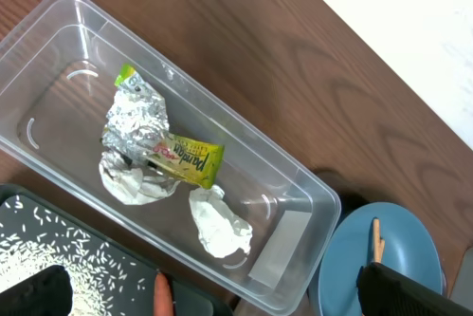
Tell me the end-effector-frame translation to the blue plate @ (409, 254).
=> right 27.6 cm, down 22.0 cm and forward 26.2 cm
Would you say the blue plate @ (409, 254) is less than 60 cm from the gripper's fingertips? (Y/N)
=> Y
